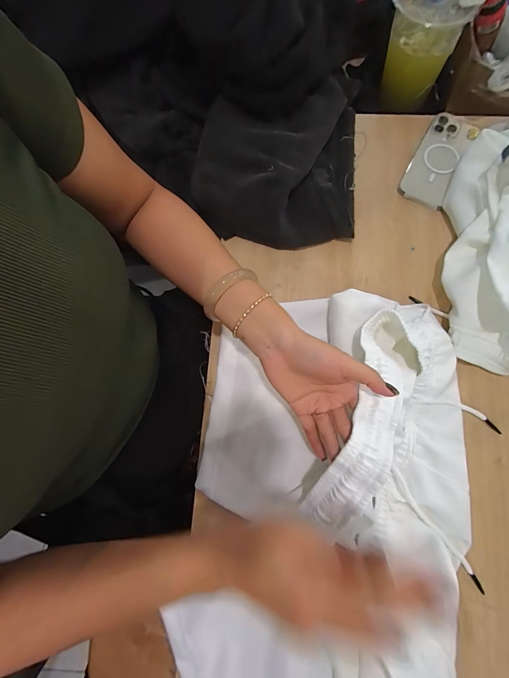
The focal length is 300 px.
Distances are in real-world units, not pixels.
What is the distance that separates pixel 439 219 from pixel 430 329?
0.637 feet

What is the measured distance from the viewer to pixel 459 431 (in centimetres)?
34.5

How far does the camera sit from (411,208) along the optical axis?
425 mm

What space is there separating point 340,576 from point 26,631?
0.810 ft

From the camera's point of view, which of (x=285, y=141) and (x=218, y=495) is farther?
(x=285, y=141)

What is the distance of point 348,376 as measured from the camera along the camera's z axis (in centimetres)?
27.9

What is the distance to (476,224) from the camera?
36.6 centimetres

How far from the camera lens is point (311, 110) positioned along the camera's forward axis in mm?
434

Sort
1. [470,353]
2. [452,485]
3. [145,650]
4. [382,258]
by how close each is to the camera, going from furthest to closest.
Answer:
[145,650], [382,258], [470,353], [452,485]

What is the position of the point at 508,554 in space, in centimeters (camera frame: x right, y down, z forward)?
(29.6, 24.8, 32.0)

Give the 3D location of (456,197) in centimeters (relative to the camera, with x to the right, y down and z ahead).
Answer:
(29.0, -20.1, 39.2)

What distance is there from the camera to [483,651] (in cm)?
30.5

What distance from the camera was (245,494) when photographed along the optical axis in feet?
1.160

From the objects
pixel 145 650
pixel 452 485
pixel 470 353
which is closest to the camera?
pixel 452 485

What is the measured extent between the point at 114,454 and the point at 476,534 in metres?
0.419

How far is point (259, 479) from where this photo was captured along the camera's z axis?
35.6 cm

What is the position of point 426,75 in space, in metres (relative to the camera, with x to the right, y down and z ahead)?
(0.282, -0.429, 0.448)

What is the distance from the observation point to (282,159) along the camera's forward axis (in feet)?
1.350

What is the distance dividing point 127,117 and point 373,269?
1.414ft

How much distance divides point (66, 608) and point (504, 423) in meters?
0.478

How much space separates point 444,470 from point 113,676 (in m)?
0.569

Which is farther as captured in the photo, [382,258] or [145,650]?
[145,650]

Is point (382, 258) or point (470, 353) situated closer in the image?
point (470, 353)
